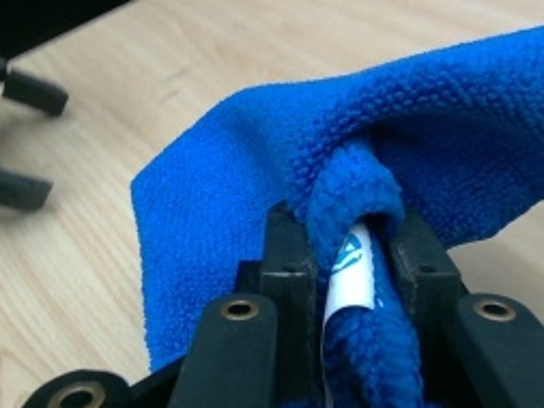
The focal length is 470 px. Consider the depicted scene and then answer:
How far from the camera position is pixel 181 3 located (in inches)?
17.84

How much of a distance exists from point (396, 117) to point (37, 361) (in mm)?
216

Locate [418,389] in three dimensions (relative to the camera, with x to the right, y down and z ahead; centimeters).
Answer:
(2.2, 2.8, 6.8)

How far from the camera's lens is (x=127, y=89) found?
0.371 m

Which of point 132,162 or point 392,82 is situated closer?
point 392,82

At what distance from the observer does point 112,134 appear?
0.336 metres

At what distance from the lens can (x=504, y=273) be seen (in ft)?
0.702

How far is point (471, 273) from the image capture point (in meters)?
0.217

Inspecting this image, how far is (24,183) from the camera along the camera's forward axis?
10.91 inches

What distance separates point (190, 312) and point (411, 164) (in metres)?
0.067

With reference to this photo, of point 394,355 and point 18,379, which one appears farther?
point 18,379

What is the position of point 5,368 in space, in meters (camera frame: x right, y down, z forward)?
(-0.127, 0.079, 0.230)

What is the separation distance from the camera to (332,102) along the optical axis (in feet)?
0.297

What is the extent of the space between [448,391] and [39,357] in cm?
21.6

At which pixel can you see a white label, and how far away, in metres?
(351, 271), 0.079 metres

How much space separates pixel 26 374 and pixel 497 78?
23.6cm

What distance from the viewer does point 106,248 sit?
268mm

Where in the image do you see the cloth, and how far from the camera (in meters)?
[489,132], 0.089 meters

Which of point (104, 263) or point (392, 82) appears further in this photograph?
point (104, 263)
